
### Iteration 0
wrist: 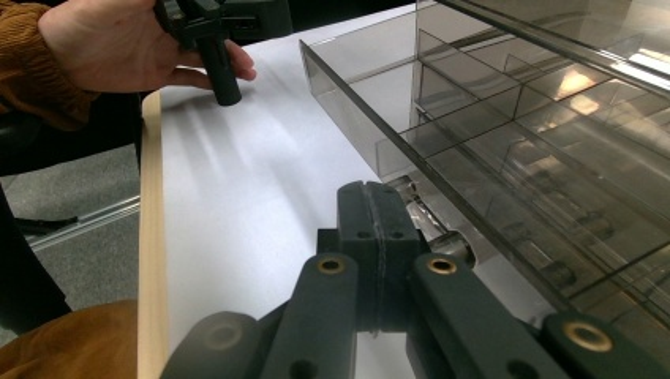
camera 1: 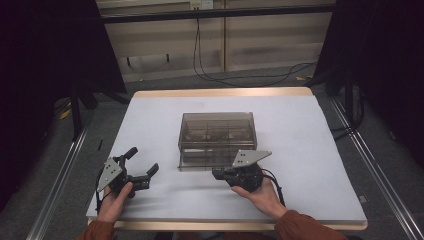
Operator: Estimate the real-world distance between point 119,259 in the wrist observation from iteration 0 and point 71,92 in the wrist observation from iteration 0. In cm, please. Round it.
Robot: 99
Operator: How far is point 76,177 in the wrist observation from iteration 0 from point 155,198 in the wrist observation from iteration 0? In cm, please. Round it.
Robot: 151

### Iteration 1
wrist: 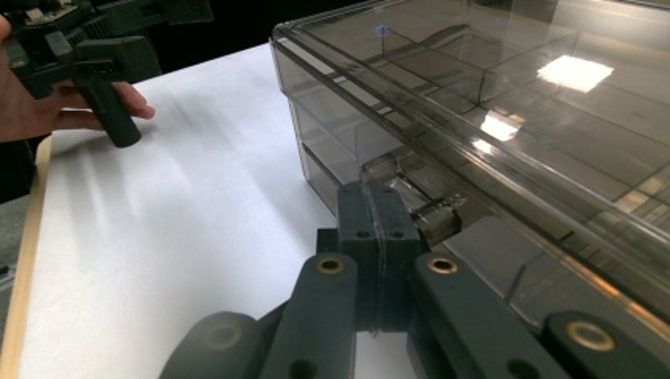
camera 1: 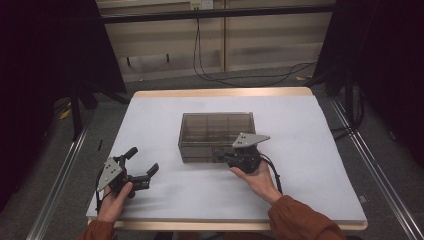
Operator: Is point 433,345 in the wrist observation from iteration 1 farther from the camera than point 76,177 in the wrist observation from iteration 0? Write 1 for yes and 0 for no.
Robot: 0
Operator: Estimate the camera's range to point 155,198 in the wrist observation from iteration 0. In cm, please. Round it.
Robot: 27
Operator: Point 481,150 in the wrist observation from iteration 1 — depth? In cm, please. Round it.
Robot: 7
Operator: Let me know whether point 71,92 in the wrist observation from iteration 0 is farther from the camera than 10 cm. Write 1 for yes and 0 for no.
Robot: 1
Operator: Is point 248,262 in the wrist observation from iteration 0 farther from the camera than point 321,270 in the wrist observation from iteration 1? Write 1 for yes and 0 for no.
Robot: 1
